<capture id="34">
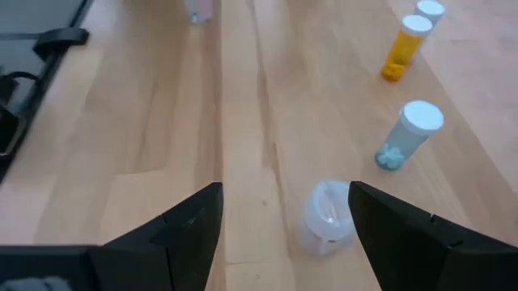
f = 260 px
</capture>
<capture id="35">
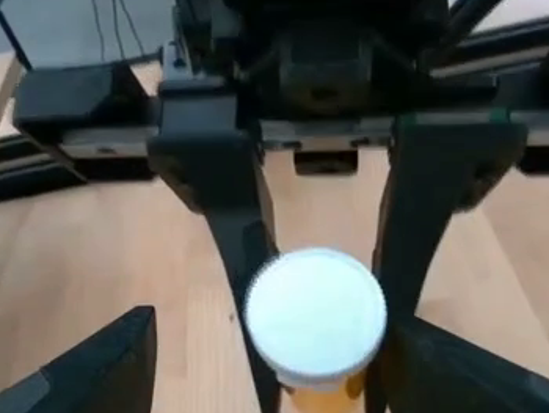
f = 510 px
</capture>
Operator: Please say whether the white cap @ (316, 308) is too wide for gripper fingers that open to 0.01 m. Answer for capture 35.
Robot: yes
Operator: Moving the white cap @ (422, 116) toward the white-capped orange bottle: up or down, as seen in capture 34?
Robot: up
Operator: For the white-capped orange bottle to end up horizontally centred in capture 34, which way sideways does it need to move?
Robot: left
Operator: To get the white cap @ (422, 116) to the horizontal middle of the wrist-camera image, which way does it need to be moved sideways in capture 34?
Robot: left
